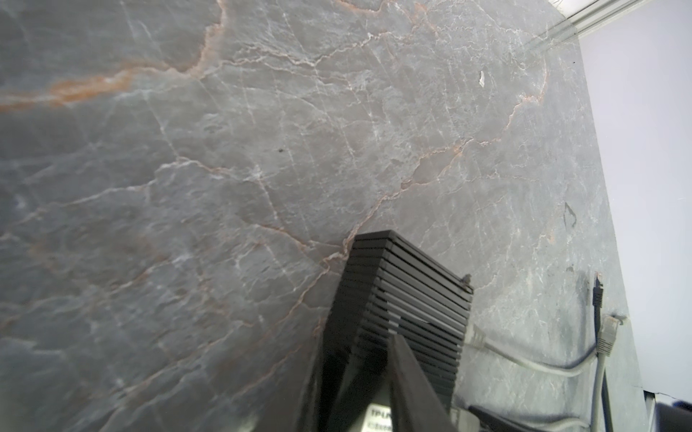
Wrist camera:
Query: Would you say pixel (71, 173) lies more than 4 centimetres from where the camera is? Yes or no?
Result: yes
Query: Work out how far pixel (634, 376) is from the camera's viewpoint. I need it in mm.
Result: 422 millimetres
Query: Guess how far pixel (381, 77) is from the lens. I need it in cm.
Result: 14.9 centimetres
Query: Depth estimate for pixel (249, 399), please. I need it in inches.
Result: 3.6 inches
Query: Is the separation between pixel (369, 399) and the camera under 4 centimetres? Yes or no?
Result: no
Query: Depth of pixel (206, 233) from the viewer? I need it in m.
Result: 0.089 metres
